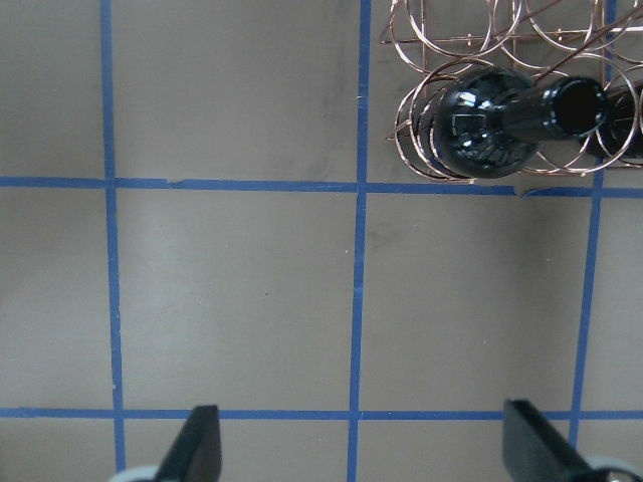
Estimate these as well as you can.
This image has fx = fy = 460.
* **the bottle seen at (489, 119) horizontal offset from tool tip:** right 0.086 m
* **the bottle seen at (489, 119) ahead of fingertips along the gripper's pointing direction:** 0.127 m
